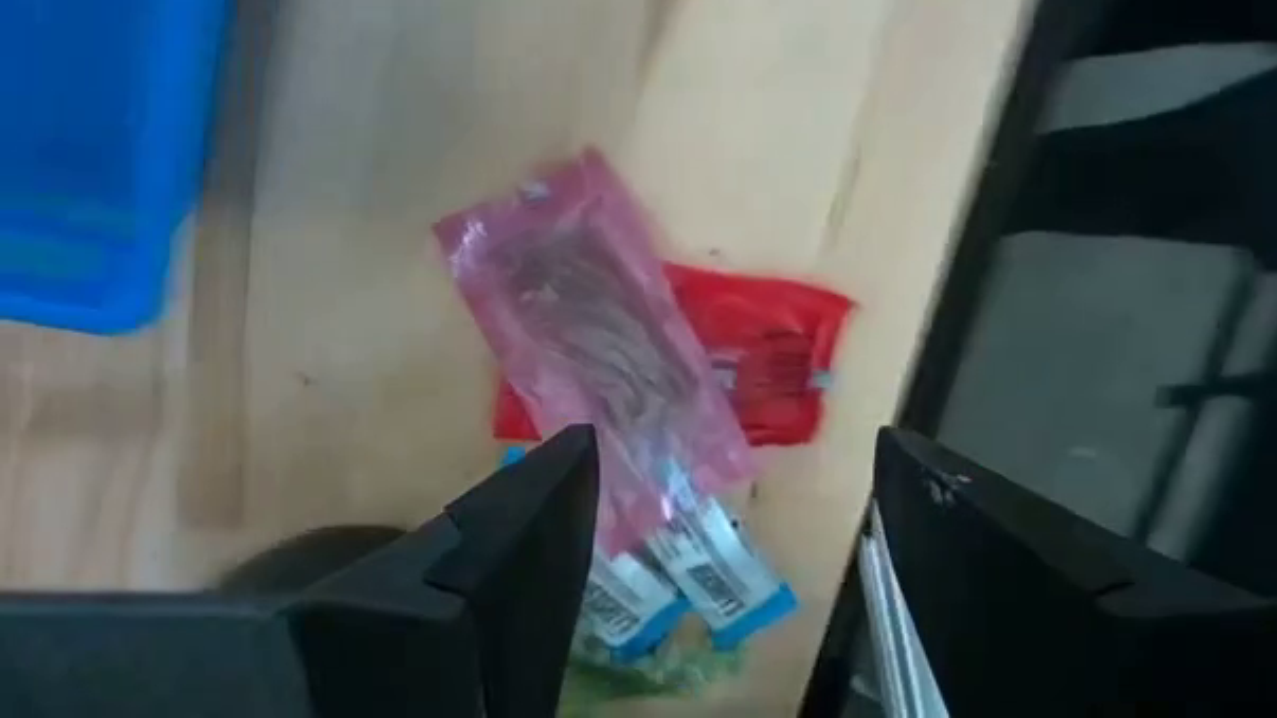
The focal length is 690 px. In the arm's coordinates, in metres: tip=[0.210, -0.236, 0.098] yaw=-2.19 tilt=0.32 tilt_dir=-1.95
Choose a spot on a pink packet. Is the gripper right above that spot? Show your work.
Pink packet: pixel (553, 261)
Going straight down, the gripper lands at: (608, 315)
Offset right in the picture ~ -0.015 m
Offset up in the picture ~ 0.018 m
Picture right, in the arm's axes = (cos(yaw), sin(yaw)) = (cos(-2.19), sin(-2.19)) = (-0.580, -0.814)
Picture up, in the arm's axes = (-sin(yaw), cos(yaw)) = (0.814, -0.580)
Move = offset right * picture right + offset up * picture up = -0.015 * (-0.580, -0.814) + 0.018 * (0.814, -0.580) = (0.023, 0.002) m
Goal = tip + move = (0.210, -0.236) + (0.023, 0.002) = (0.233, -0.234) m
Distance to move = sqrt(0.023**2 + 0.002**2) = 0.023 m
Lined up (within 0.02 m)? 0.023 >= 0.02, so no
